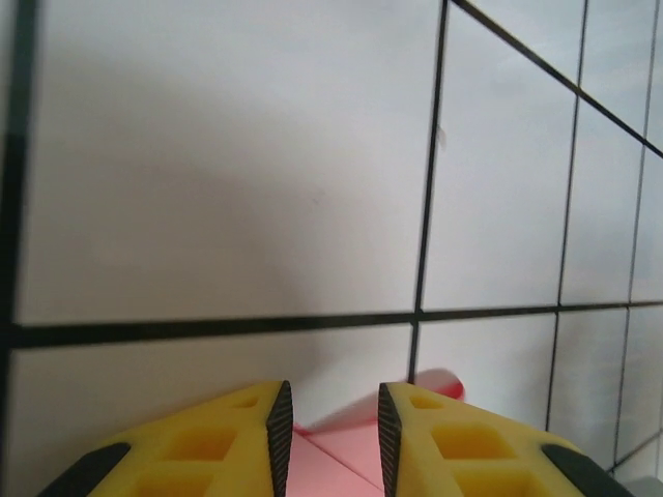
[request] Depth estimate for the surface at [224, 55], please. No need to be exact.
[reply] 83 mm
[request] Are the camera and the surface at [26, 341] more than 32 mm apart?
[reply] yes
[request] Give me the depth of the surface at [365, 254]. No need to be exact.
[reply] 110 mm
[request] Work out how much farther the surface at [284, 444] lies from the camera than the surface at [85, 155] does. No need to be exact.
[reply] 22 mm
